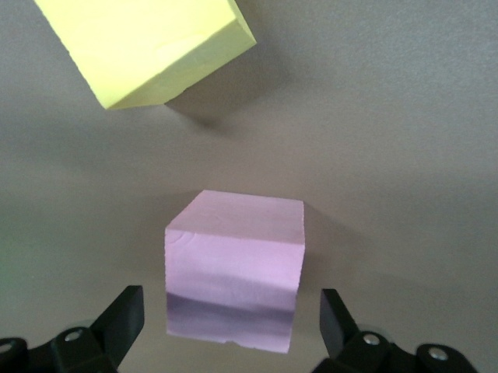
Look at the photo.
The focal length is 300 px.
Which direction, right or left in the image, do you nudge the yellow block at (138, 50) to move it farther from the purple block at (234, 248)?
left
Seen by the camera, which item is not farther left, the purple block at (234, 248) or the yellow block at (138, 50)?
the purple block
